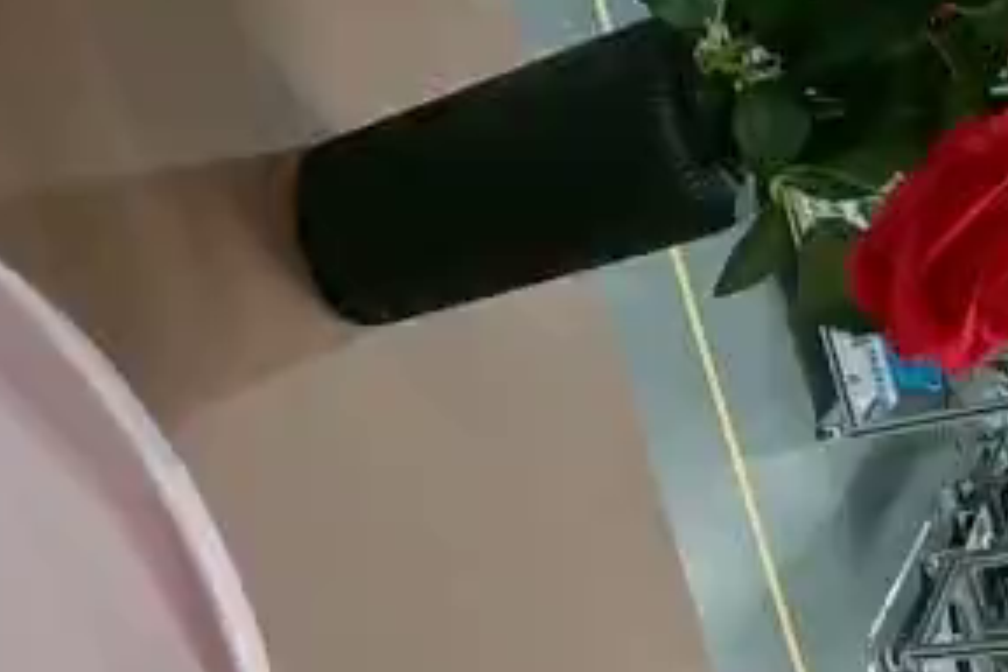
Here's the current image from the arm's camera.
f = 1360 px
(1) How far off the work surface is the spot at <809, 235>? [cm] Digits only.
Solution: 22.5
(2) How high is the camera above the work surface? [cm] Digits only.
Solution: 36.6
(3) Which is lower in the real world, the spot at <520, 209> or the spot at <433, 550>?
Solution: spot at <433, 550>
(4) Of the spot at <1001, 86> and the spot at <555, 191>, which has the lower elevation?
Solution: spot at <555, 191>
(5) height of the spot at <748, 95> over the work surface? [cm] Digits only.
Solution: 21.3
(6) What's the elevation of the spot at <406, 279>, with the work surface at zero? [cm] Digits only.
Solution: 4.6
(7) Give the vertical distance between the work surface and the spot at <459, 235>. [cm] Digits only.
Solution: 8.2
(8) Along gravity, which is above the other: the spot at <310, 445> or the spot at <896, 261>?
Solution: spot at <896, 261>
